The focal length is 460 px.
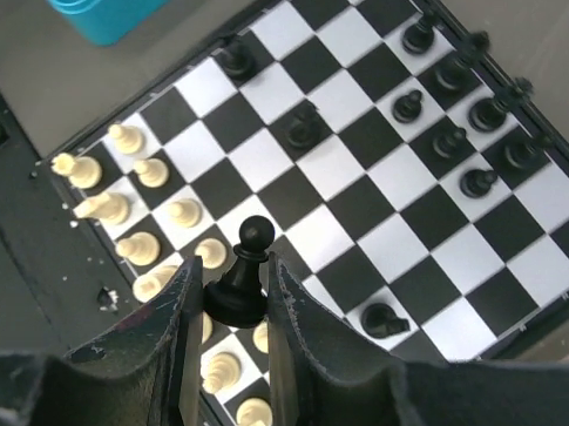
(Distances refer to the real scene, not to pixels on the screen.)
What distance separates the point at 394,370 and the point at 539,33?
40.3 centimetres

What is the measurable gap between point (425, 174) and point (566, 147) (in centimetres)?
9.7

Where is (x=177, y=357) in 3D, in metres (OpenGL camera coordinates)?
(-0.017, -0.023, -0.072)

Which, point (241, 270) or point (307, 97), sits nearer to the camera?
point (241, 270)

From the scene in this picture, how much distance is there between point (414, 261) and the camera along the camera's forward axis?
324mm

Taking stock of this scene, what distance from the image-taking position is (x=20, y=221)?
1.175ft

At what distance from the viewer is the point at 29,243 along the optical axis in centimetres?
35.6

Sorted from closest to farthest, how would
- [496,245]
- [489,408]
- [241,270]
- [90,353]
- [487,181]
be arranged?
1. [489,408]
2. [90,353]
3. [241,270]
4. [487,181]
5. [496,245]

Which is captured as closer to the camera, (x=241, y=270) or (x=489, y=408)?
(x=489, y=408)

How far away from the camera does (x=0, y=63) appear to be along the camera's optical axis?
377 millimetres

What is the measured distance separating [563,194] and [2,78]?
449 millimetres

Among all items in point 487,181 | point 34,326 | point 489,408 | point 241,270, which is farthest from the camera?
point 34,326

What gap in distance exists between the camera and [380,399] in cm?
3.5

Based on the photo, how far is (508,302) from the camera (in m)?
0.32

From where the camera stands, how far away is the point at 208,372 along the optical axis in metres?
0.07

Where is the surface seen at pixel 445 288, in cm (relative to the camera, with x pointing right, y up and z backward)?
(10.9, -5.1, -32.2)

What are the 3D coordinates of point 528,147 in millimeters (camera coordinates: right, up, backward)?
(156, 42, -304)

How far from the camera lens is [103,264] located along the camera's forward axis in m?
0.35

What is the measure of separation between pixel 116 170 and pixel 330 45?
0.612ft

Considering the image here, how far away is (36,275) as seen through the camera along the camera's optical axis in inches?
13.86

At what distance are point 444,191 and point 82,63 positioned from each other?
30.6 cm

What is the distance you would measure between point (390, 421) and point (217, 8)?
39.1cm
